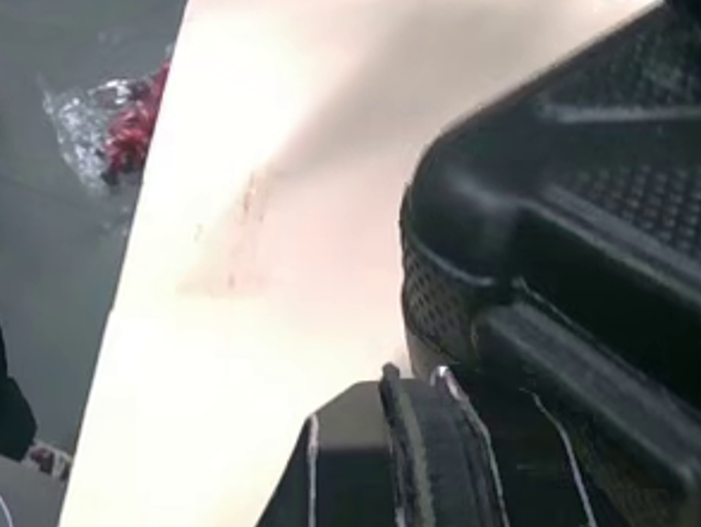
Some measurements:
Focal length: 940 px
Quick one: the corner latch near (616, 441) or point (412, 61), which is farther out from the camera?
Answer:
point (412, 61)
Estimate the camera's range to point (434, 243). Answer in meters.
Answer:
0.098 meters
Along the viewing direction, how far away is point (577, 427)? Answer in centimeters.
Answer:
8.6 centimeters
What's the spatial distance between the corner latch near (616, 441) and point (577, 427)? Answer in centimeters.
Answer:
0.5 centimeters
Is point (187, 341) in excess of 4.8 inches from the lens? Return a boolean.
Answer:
true
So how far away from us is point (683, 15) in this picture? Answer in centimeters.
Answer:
9.8 centimeters
